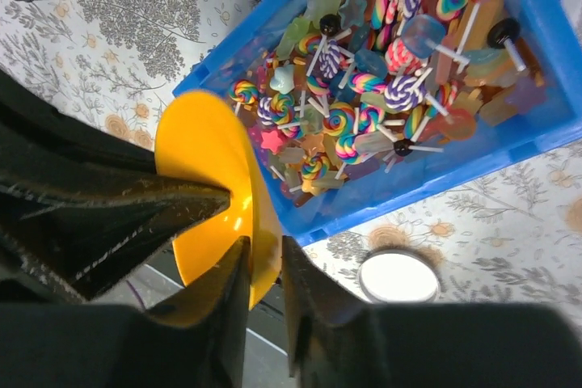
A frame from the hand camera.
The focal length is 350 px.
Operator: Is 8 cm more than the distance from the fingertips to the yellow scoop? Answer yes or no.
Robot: Yes
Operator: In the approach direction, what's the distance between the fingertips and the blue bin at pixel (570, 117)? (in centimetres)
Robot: Approx. 5.6 cm
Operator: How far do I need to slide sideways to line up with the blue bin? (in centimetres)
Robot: Right 14.7 cm
